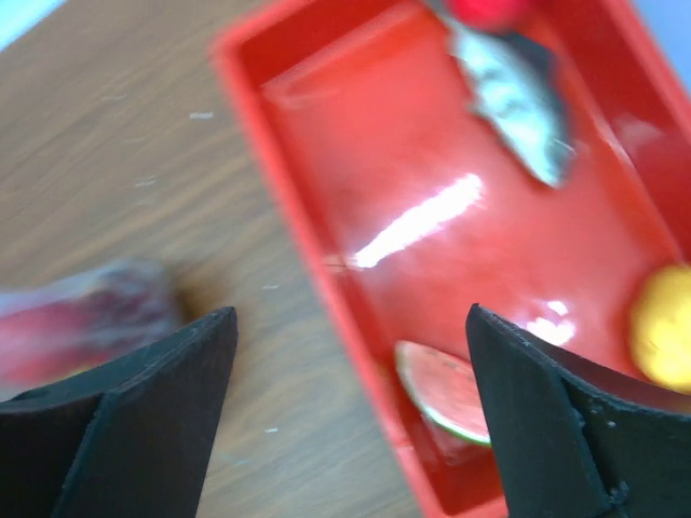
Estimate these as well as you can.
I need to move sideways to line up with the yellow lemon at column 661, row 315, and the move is nine inches to the right.
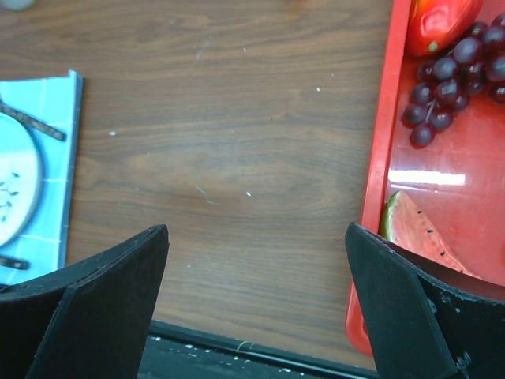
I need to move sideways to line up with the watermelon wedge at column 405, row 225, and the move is five inches to the right.
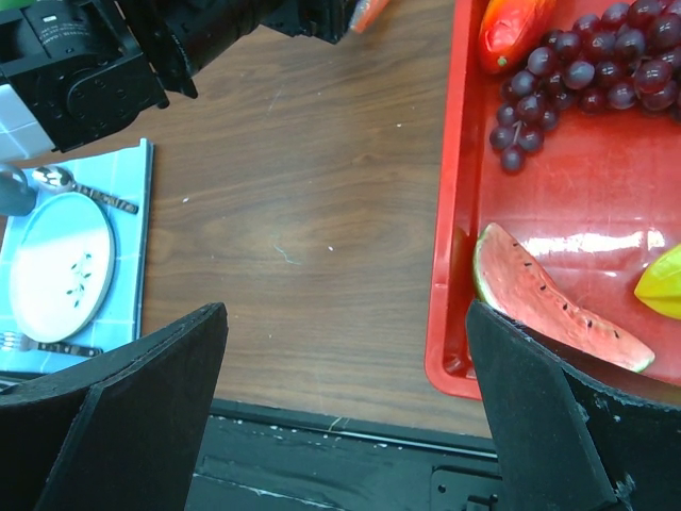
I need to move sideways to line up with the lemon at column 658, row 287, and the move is eight inches to the right.
